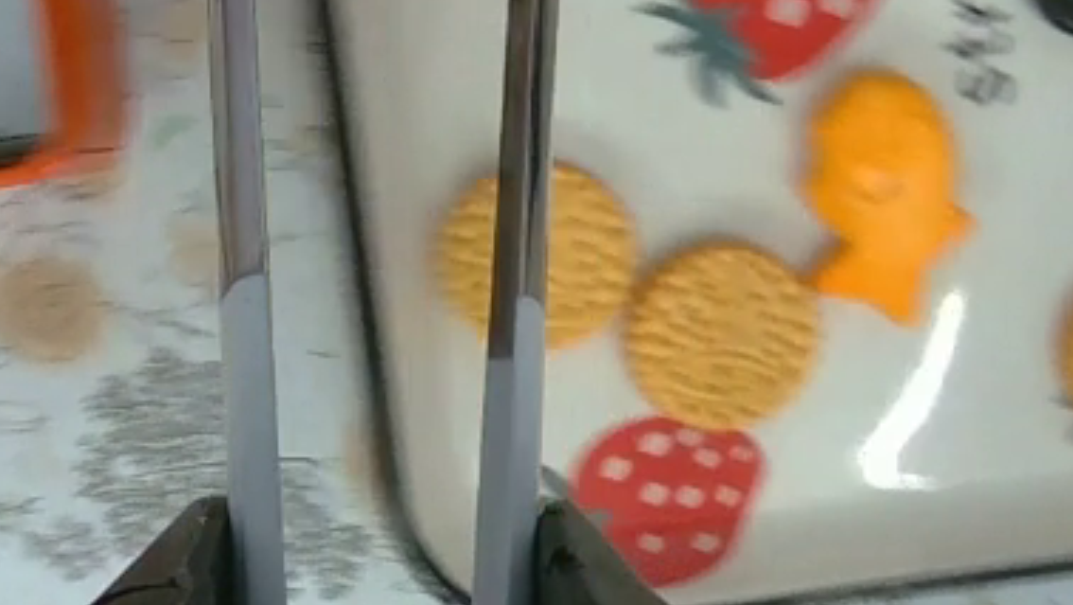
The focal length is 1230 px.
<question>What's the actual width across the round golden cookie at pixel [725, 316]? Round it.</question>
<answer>~5 centimeters.</answer>
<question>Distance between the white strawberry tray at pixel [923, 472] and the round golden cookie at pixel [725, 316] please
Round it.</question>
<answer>~7 centimeters.</answer>
